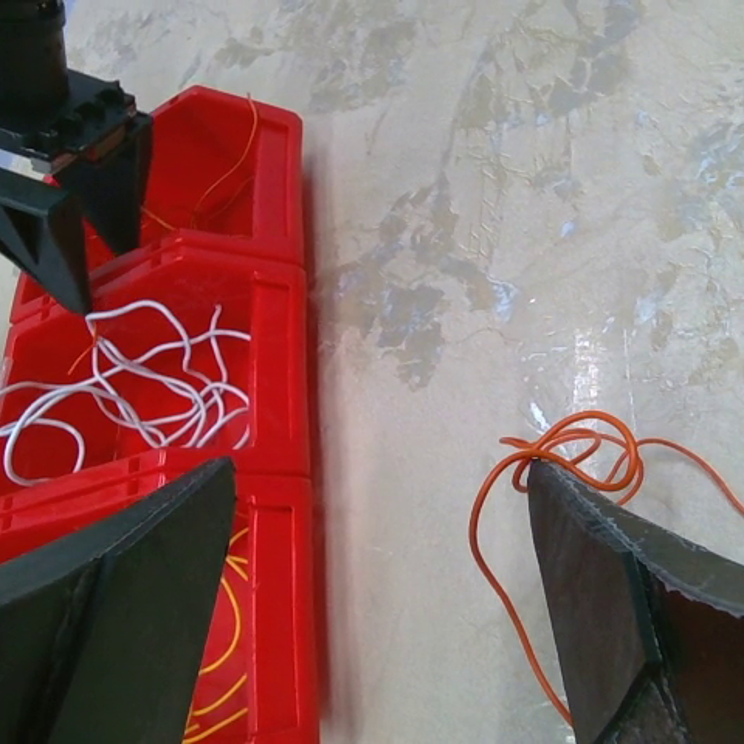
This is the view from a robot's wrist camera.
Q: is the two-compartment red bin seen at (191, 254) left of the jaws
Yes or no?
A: yes
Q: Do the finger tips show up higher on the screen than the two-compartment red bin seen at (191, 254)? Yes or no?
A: No.
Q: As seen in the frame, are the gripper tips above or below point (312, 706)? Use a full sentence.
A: The gripper tips appear above point (312, 706) in the frame.
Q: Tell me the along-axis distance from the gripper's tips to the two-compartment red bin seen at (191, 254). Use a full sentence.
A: Moving straight along its axis, the tool tip reaches the level of the two-compartment red bin seen at (191, 254) after 173 mm.
